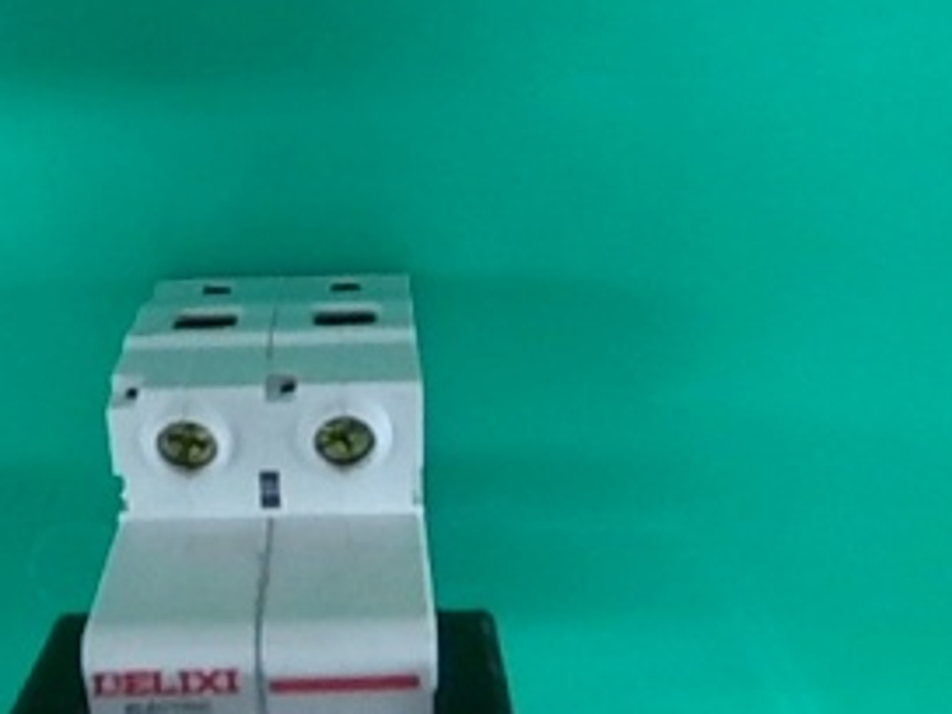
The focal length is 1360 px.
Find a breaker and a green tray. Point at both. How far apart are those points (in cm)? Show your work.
Breaker: pixel (264, 624), depth ≈ 14.0 cm
Green tray: pixel (894, 89), depth ≈ 18.6 cm
Gap across the image ≈ 10.2 cm
Depth gap = 18.6 - 14.0 = 4.6 cm
Distance = √(gap across the image² + depth gap²) = √(10.2² + 4.6²) = 11.2 cm
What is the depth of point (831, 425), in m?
0.201
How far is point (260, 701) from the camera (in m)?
0.138
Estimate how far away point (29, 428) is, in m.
0.202
